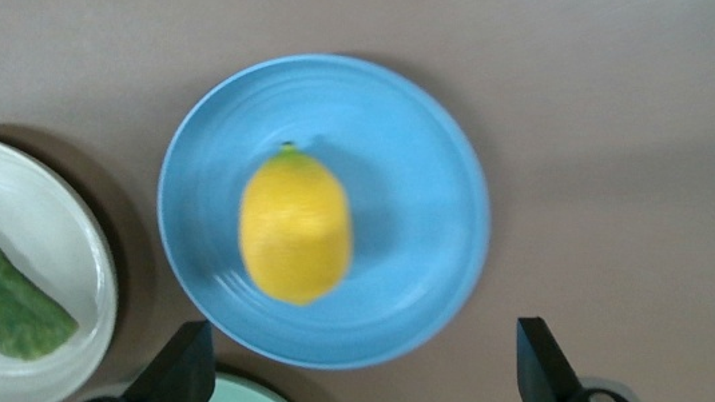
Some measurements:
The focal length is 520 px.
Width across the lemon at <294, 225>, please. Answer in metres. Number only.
0.060
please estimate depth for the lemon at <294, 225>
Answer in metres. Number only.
0.274
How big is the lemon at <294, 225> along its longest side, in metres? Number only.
0.088
